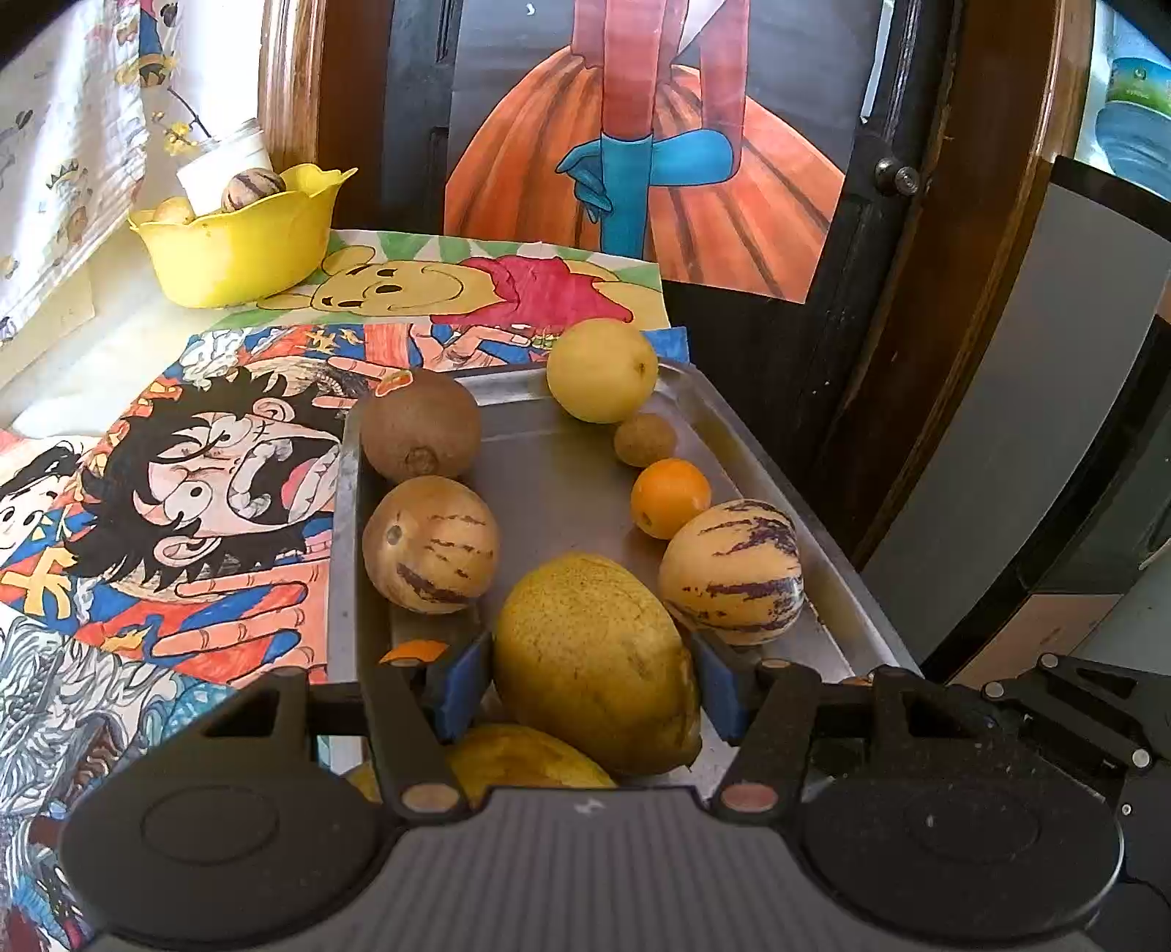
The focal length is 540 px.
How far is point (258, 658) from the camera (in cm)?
16.4
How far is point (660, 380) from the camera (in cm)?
31.7
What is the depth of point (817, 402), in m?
0.947
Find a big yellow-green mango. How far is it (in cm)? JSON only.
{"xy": [595, 660], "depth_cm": 11.8}
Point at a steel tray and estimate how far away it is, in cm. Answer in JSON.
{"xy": [762, 469], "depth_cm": 25.3}
